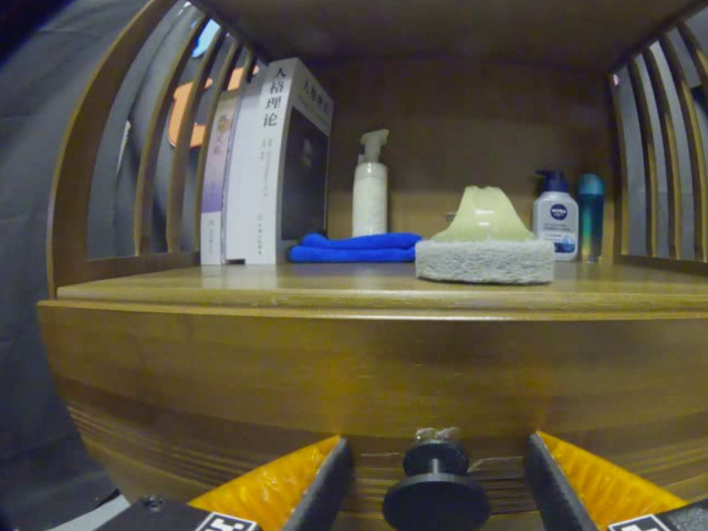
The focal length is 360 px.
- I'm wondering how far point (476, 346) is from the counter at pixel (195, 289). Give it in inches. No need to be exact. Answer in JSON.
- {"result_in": 5}
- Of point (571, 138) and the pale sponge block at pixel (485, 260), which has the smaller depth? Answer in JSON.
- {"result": "pale sponge block at pixel (485, 260)"}
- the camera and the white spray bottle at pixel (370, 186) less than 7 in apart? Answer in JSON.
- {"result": false}
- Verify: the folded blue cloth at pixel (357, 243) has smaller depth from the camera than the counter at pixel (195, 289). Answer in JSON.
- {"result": false}
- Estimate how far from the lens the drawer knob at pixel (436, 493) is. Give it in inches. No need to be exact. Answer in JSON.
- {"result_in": 4}
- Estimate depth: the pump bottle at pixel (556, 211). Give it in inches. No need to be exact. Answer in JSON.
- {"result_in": 16}
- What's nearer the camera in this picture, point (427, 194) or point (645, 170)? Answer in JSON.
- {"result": "point (645, 170)"}
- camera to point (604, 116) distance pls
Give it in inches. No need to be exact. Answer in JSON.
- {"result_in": 16}
